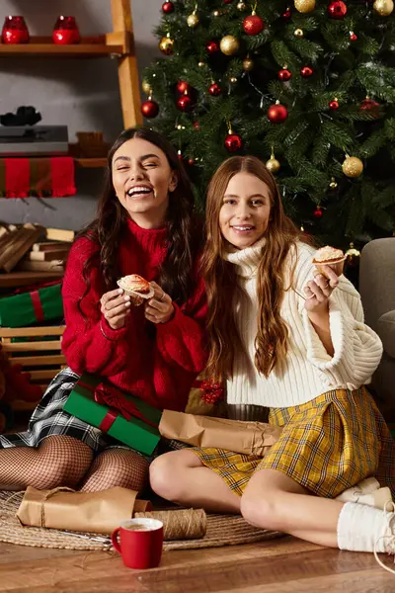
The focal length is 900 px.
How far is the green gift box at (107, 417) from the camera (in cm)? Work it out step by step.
Edge pixels: (71, 391), (160, 439)
True span: about 28.6 cm
Apparent span = sqrt((160 - 71)^2 + (439 - 391)^2) = 101 px
Depth = focal length * true span / apparent span = 900 * 28.6 / 101 = 254.9 cm
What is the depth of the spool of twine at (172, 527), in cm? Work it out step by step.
Edge pixels: (135, 517), (205, 514)
True span: about 17.1 cm
Apparent span = sqrt((205 - 135)^2 + (517 - 514)^2) = 70 px
Depth = focal length * true span / apparent span = 900 * 17.1 / 70 = 219.9 cm
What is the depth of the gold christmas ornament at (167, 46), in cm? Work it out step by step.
Edge pixels: (166, 36), (166, 54)
True span: about 7.1 cm
Apparent span = 54 - 36 = 18 px
Depth = focal length * true span / apparent span = 900 * 7.1 / 18 = 355.0 cm
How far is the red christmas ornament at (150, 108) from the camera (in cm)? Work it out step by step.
Edge pixels: (150, 99), (150, 119)
True span: about 7.9 cm
Apparent span = 119 - 99 = 20 px
Depth = focal length * true span / apparent span = 900 * 7.9 / 20 = 355.5 cm
